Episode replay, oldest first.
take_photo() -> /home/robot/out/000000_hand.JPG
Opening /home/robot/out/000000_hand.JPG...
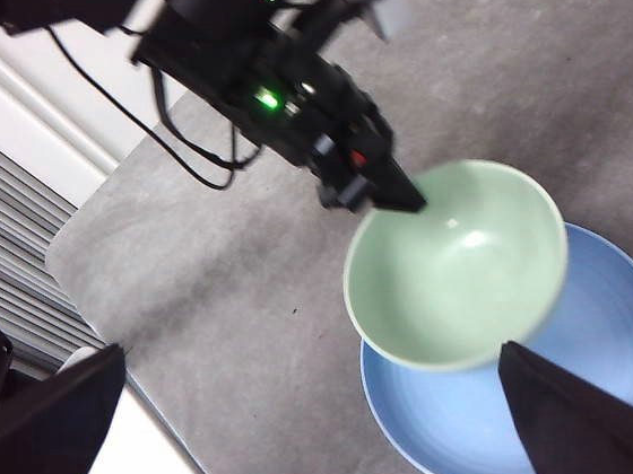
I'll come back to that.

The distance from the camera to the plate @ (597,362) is 32.5 cm.
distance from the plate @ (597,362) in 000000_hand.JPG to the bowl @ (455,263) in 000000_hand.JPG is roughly 10.5 cm
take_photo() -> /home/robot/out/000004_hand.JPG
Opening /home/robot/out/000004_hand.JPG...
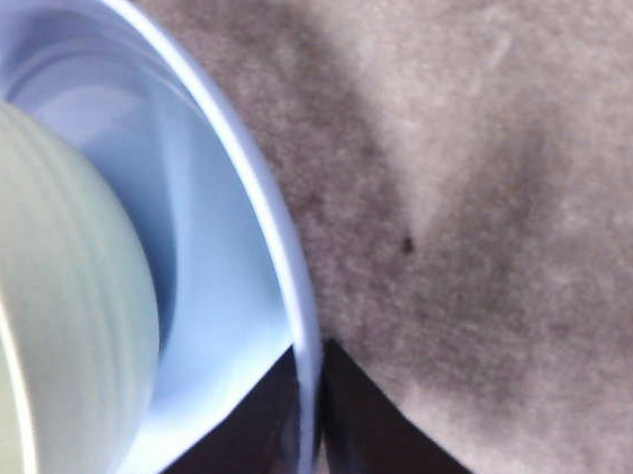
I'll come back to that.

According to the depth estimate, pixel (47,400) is 9.6 cm from the camera.
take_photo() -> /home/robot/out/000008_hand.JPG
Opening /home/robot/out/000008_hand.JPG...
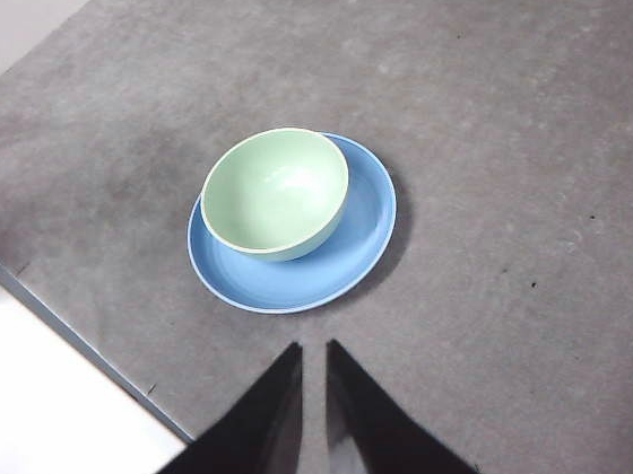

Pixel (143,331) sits 46.7 cm from the camera.
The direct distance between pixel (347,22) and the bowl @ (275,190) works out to 25.8 cm.
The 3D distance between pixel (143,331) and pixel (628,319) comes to 39.9 cm.
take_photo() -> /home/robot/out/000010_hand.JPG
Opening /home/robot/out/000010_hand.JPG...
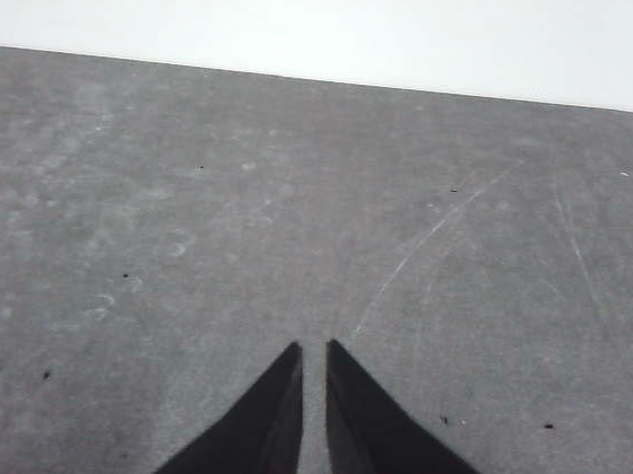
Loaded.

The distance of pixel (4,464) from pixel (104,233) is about 16.8 cm.
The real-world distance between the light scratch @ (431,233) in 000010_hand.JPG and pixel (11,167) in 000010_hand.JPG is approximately 33.4 cm.
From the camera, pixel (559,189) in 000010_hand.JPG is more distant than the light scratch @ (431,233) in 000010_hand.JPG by 9.0 cm.
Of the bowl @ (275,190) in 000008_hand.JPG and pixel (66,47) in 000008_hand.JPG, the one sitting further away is pixel (66,47) in 000008_hand.JPG.
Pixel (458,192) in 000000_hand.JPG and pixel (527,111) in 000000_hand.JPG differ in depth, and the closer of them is pixel (458,192) in 000000_hand.JPG.
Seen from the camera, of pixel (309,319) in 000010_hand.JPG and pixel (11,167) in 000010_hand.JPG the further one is pixel (11,167) in 000010_hand.JPG.
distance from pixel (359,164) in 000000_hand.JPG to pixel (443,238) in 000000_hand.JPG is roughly 9.5 cm
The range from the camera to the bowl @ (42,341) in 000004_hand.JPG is 9.6 cm.
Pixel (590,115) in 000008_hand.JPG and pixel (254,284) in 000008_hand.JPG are 34.6 cm apart.
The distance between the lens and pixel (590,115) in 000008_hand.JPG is 47.6 cm.
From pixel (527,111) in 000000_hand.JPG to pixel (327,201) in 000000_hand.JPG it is 24.8 cm.
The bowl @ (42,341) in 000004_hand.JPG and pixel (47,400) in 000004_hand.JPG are 1.1 cm apart.
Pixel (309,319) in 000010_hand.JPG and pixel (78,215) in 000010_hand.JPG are 18.7 cm apart.
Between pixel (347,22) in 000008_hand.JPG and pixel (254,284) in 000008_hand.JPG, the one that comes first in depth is pixel (254,284) in 000008_hand.JPG.
